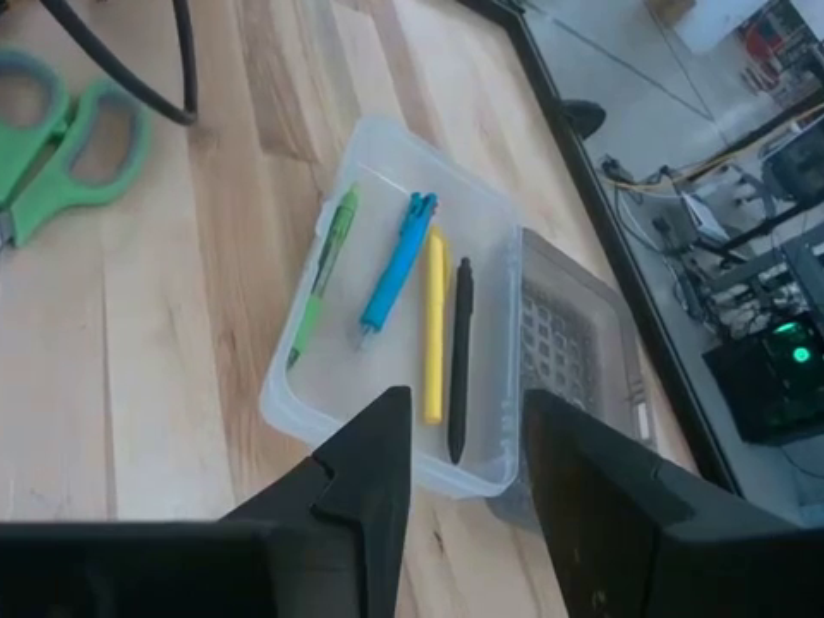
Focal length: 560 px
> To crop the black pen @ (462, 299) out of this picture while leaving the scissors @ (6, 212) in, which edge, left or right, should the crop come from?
right
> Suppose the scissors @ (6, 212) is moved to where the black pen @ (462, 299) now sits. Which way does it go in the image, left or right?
right
